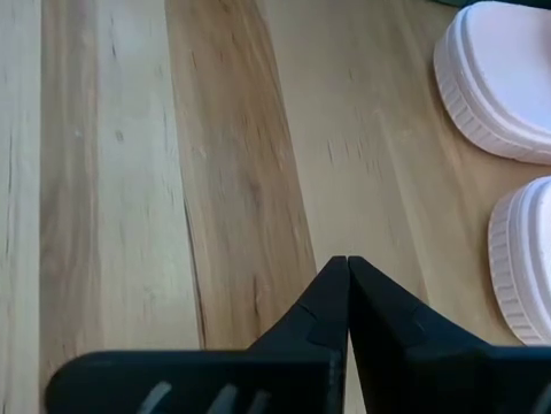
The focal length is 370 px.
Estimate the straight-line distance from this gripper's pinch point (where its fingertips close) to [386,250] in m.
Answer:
0.04

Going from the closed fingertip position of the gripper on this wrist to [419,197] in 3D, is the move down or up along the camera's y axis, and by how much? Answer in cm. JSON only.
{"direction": "up", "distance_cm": 2.3}

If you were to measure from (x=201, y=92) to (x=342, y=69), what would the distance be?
0.208 ft

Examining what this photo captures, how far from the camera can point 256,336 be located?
0.12 meters

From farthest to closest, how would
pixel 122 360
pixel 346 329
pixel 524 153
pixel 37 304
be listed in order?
pixel 524 153, pixel 37 304, pixel 346 329, pixel 122 360

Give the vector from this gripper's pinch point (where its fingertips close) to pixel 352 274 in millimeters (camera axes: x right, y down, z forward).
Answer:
(-3, -3, -19)

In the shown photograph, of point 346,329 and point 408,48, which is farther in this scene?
point 408,48

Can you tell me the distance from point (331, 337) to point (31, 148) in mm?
118

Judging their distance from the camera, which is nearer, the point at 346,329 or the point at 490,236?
the point at 346,329

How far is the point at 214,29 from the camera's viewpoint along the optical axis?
15.7cm

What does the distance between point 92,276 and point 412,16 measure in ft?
0.61

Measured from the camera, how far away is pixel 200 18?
15.7cm

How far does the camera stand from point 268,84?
0.505 feet

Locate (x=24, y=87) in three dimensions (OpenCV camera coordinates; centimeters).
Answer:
(-8.4, -4.0, 13.4)

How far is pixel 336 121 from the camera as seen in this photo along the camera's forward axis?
155mm

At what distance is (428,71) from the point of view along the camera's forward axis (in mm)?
174

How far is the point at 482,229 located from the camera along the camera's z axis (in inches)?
6.02

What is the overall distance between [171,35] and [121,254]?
0.09m

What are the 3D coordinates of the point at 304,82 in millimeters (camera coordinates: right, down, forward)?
(13, -53, 158)

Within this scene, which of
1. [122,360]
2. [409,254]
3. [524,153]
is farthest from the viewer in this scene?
[524,153]

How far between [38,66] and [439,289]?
0.550 feet

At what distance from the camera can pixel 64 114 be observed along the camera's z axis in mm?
134

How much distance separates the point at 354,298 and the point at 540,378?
53mm

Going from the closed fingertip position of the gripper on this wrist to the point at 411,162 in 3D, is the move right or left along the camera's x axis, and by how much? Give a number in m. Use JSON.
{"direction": "right", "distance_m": 0.037}

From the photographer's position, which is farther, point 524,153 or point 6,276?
point 524,153

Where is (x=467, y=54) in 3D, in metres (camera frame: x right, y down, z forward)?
(0.089, -0.071, 0.163)

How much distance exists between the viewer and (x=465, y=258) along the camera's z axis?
146 millimetres
